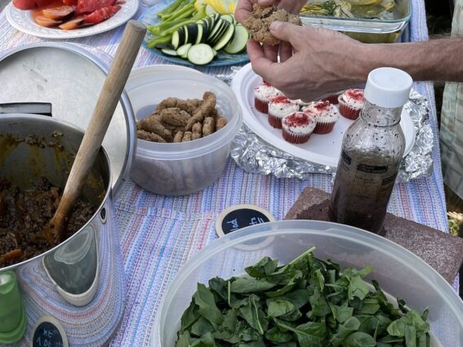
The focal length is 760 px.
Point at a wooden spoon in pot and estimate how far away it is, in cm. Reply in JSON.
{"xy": [97, 126], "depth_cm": 86.9}
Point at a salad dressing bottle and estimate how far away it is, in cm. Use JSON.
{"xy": [372, 152], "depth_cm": 88.7}
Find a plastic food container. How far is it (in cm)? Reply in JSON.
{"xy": [180, 156], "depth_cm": 106.0}
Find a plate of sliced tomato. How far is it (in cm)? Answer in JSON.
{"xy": [69, 8], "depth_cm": 147.0}
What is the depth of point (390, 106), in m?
0.83
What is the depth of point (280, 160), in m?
1.14
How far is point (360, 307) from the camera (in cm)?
86.9
